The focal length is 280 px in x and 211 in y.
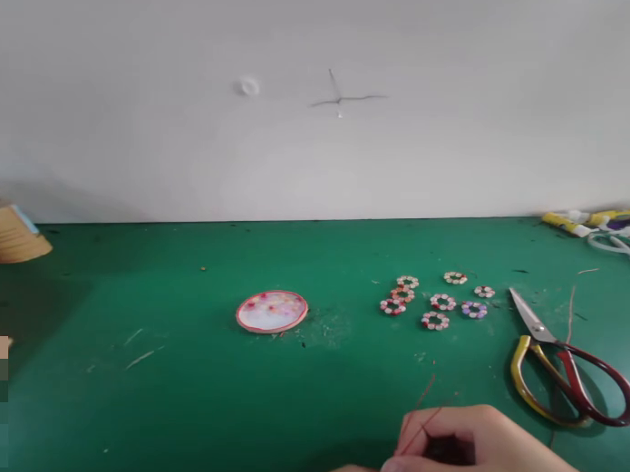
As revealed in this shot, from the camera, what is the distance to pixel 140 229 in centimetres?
54.6

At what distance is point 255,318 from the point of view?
1.012 feet

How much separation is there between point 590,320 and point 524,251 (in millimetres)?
185

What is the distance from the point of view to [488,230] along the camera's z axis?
0.498 meters

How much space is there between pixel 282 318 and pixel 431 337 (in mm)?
163

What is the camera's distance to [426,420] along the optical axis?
13.5 cm

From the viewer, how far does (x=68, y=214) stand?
54.4 centimetres

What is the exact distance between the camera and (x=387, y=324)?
286mm

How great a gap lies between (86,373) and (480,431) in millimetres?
326

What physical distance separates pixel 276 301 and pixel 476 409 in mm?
246

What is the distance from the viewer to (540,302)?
297 mm

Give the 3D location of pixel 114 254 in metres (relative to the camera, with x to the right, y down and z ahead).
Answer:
(-0.284, 0.042, 0.471)

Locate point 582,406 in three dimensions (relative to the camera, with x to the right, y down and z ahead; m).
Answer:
(0.215, 0.181, 0.166)

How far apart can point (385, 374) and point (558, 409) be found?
0.149 metres

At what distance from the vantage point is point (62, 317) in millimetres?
344

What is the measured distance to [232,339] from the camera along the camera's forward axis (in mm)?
289

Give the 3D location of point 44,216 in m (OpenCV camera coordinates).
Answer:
(-0.410, -0.032, 0.539)

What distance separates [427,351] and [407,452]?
135 mm
